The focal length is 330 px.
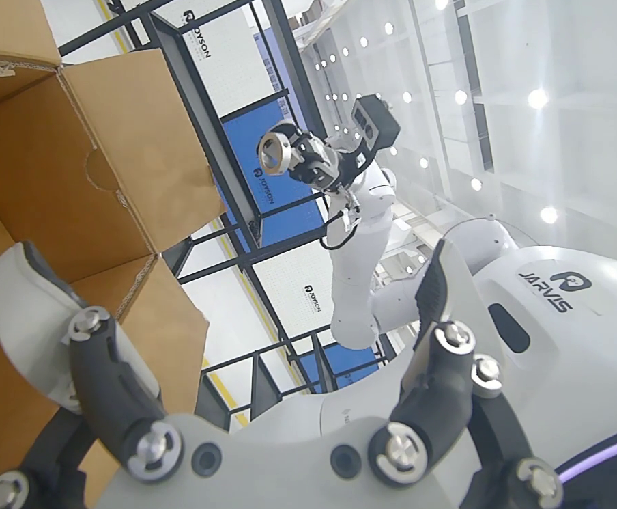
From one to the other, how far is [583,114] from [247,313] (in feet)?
15.10

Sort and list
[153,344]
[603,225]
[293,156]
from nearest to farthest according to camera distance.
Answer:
[153,344], [293,156], [603,225]

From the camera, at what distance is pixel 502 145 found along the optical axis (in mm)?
4879

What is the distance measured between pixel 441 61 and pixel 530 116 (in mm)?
1538

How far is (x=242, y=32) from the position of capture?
2583 millimetres

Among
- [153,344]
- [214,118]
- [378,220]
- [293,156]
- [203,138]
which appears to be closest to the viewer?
[153,344]

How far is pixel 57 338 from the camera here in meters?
0.08

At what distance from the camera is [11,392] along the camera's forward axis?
0.719 ft

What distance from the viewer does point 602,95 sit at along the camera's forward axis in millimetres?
3696

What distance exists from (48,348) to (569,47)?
5389mm

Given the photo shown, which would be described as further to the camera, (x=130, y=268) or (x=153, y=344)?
(x=130, y=268)

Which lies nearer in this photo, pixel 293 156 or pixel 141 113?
pixel 141 113

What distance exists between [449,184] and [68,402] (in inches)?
252.96

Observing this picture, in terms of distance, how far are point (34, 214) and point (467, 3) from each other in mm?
5706

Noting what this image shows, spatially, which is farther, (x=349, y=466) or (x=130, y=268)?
(x=130, y=268)

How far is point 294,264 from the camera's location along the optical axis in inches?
141.23

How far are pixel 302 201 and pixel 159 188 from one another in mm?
1039

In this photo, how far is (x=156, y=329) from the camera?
32.1 centimetres

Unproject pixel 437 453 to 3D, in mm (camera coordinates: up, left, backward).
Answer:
(-39, -25, -68)

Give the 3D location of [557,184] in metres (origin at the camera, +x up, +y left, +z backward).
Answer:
(0.941, -3.346, -4.485)

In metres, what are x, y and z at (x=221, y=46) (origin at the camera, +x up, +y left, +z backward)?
(1.779, 0.736, -2.589)

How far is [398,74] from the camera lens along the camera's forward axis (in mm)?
5560

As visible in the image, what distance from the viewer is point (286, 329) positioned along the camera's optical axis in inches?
152.13
